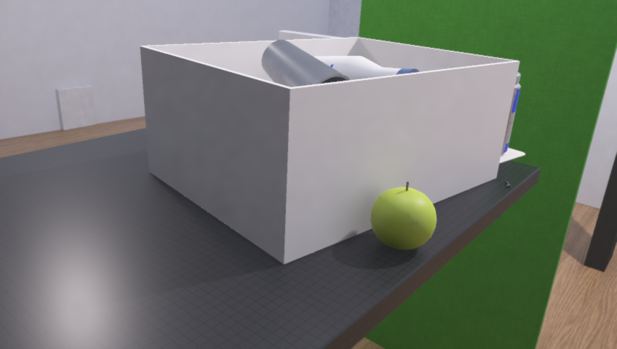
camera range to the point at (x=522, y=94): 1.10 metres
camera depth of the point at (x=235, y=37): 4.46 metres
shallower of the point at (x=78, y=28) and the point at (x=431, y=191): the point at (x=431, y=191)
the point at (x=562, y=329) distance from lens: 1.69 metres
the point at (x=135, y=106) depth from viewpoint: 3.94 metres
